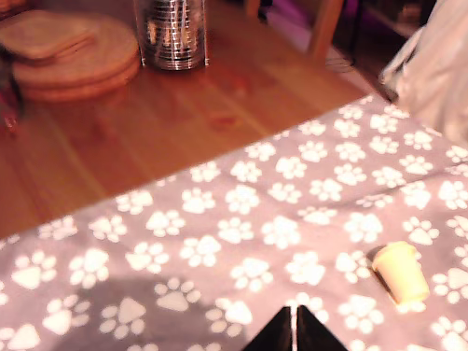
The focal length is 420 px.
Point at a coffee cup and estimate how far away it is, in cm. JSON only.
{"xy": [402, 270], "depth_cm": 32.2}
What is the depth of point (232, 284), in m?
0.331
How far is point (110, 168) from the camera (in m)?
0.422
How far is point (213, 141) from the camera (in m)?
0.466
